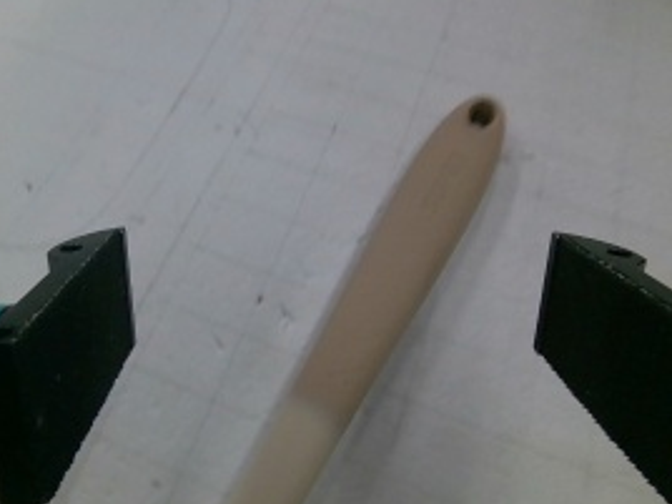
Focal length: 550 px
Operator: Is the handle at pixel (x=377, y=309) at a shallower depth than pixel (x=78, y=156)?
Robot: yes
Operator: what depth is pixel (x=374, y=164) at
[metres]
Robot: Roughly 0.184 m from the viewpoint.
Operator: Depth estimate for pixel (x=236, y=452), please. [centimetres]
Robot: 13.8 cm from the camera.
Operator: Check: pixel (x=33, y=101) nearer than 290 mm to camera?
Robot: yes
